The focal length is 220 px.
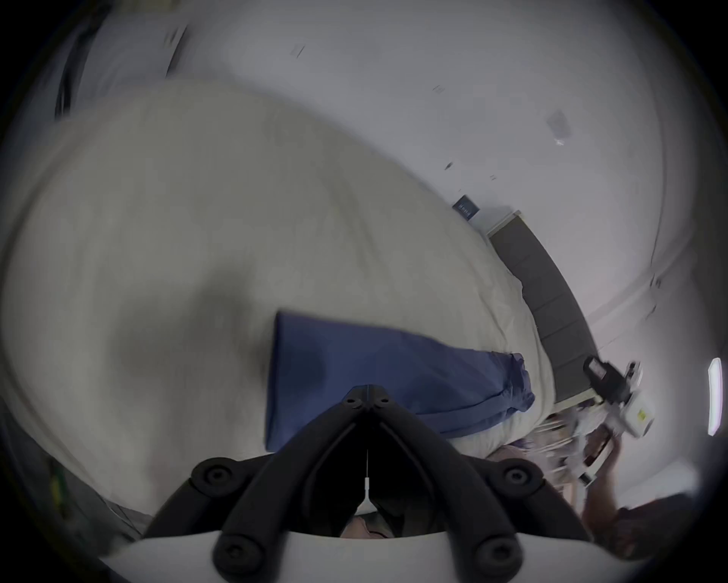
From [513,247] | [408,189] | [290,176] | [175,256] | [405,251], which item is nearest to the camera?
[175,256]

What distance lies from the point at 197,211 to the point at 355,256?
20.3 centimetres

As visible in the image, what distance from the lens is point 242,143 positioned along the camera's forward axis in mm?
236

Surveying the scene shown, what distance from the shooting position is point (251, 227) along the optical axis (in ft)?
0.658

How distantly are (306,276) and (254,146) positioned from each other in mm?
230

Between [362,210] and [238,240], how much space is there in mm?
227

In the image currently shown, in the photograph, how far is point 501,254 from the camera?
1.065 metres

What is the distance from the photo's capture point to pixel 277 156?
272mm

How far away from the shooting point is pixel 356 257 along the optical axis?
0.954 ft

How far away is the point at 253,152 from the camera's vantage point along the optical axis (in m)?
0.243

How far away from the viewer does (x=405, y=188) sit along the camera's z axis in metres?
0.586

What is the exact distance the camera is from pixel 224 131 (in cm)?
22.1

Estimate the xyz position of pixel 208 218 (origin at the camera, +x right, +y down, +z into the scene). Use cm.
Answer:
(-15.5, -7.3, 17.0)

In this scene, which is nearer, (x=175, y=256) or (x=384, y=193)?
(x=175, y=256)

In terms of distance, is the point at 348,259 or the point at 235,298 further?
the point at 348,259

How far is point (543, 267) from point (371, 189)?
1.038 metres

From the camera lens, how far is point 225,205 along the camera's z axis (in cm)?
18.8

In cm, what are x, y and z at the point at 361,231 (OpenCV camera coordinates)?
(-0.4, -9.4, 32.5)

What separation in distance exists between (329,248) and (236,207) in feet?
0.402

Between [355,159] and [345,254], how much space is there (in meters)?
0.318

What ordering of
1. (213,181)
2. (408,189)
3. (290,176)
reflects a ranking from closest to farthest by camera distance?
(213,181) → (290,176) → (408,189)

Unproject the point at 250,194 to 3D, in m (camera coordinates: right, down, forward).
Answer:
(-0.134, -0.116, 0.214)

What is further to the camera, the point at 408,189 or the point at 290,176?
the point at 408,189
